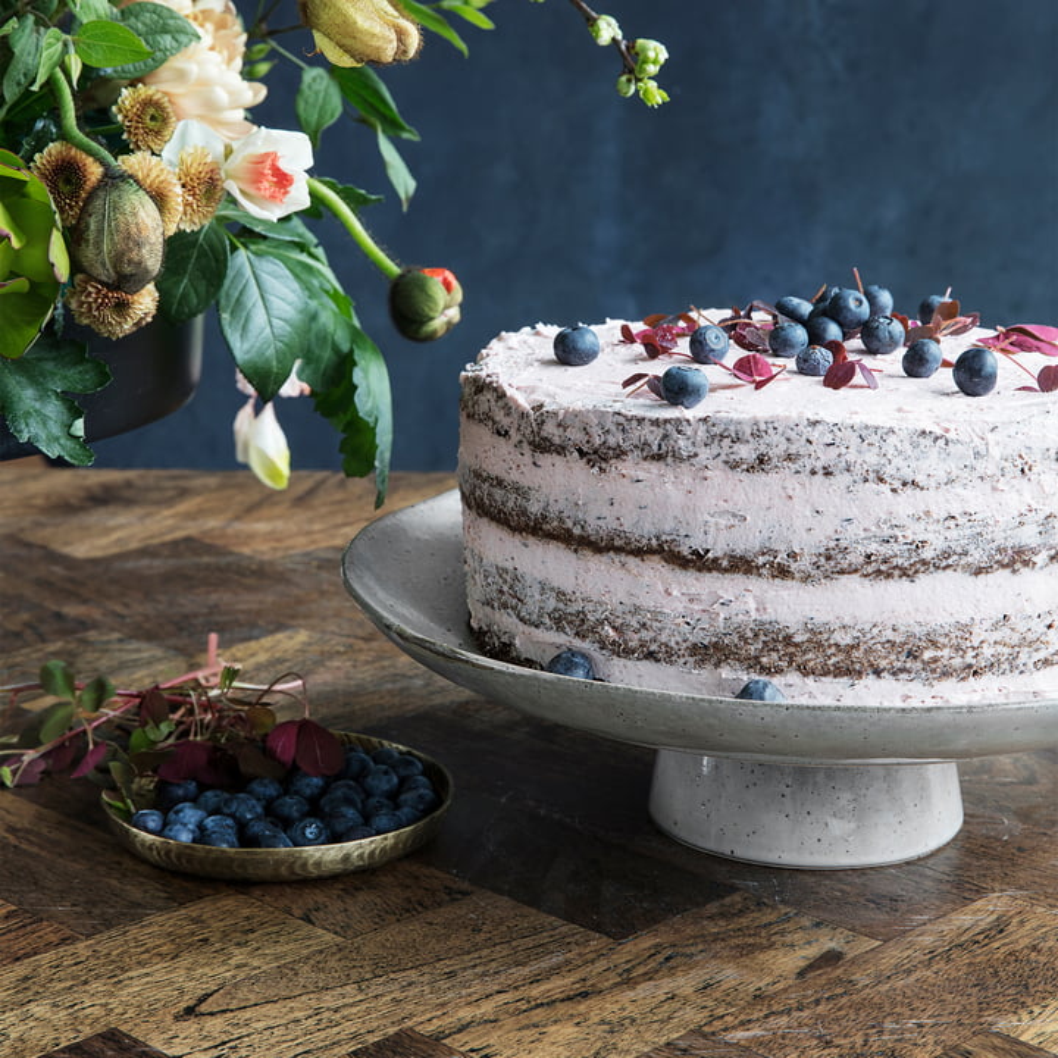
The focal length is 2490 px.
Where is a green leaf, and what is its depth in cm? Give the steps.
Pixel: (360, 410)
Opposite edges: (351, 326), (376, 506)
Size in the image = sqrt((376 - 351)^2 + (506 - 326)^2) = 182 px
Physical size ≈ 6.6 cm
Distance from the camera = focal length * physical size / size in the image = 2490 * 6.6 / 182 = 90.3 cm
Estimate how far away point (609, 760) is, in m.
0.965
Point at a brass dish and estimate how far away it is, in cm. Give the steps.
Pixel: (294, 855)
Opposite edges: (132, 853), (447, 808)
Size in the image = sqrt((447 - 132)^2 + (853 - 808)^2) = 318 px
Physical size ≈ 10.8 cm
Distance from the camera = focal length * physical size / size in the image = 2490 * 10.8 / 318 = 84.6 cm
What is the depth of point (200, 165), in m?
0.807
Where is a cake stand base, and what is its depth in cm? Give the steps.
Pixel: (805, 808)
Opposite edges: (650, 803), (961, 817)
Size in the image = sqrt((961 - 650)^2 + (817 - 803)^2) = 311 px
Physical size ≈ 11.0 cm
Distance from the camera = focal length * physical size / size in the image = 2490 * 11.0 / 311 = 88.1 cm
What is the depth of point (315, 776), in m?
0.896
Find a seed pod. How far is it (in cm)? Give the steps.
Pixel: (119, 235)
Opposite edges: (115, 171), (127, 293)
Size in the image = sqrt((127 - 115)^2 + (293 - 171)^2) = 123 px
Physical size ≈ 3.8 cm
Distance from the camera = focal length * physical size / size in the image = 2490 * 3.8 / 123 = 76.9 cm
